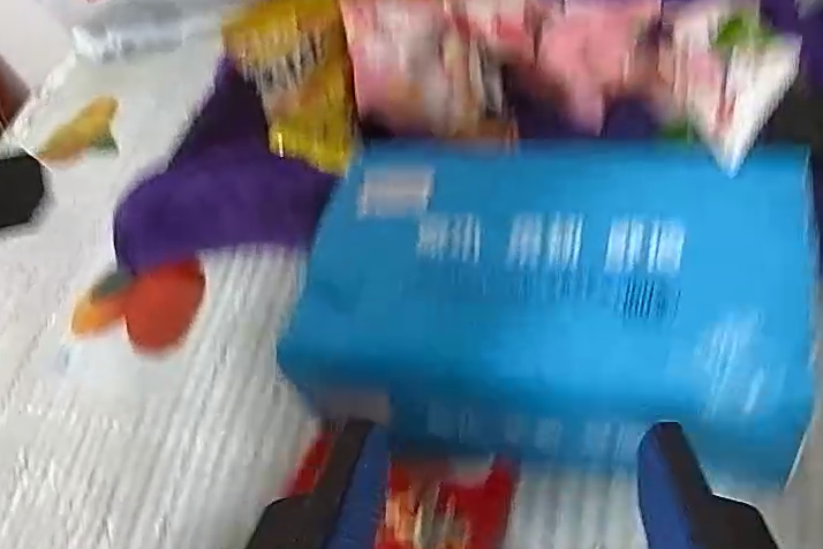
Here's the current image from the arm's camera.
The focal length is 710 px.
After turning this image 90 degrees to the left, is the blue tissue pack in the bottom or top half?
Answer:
top
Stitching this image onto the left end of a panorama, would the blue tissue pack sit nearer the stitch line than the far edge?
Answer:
yes
